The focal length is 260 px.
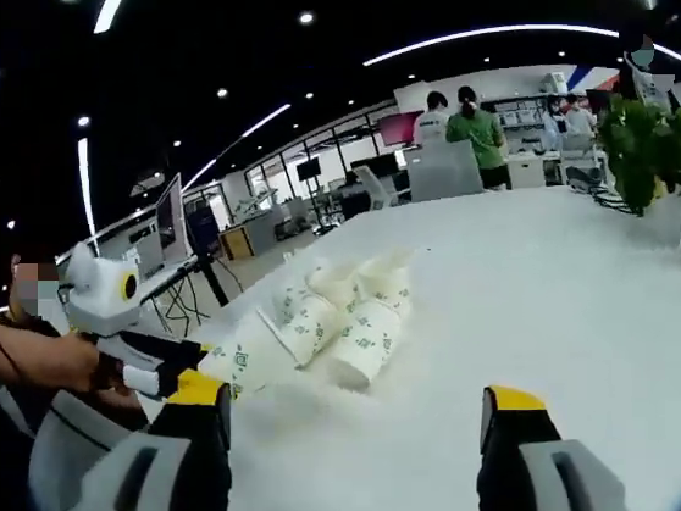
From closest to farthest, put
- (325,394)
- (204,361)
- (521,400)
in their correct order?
1. (521,400)
2. (204,361)
3. (325,394)

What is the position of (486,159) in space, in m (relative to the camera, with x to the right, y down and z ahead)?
(1.301, -0.887, 1.937)

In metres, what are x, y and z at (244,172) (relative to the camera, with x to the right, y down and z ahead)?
(-2.222, -1.919, 5.442)

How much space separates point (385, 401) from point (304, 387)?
0.108 metres

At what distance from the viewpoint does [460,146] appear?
135.7 centimetres

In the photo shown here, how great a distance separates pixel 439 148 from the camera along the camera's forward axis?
143.5 centimetres

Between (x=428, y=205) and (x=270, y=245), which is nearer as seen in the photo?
(x=428, y=205)

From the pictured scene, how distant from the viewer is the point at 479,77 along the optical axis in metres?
3.516

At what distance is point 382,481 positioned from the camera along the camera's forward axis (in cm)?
14.5

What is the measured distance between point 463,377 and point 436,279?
0.751 ft

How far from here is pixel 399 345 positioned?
1.002ft

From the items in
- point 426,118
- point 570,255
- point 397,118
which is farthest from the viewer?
point 397,118

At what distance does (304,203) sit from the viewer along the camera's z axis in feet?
17.919

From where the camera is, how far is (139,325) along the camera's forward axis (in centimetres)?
20.9

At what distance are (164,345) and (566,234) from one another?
70.6 cm

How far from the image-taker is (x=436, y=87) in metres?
3.957

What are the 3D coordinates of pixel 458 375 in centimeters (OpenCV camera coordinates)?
(12.1, 12.4, 22.6)

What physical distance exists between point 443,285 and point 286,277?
1.498 ft

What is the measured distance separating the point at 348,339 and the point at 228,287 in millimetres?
3666

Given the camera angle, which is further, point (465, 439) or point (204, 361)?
point (204, 361)

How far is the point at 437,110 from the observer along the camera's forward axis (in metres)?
2.125

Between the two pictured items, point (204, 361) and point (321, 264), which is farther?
point (321, 264)

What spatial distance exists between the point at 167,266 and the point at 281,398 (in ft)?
2.311
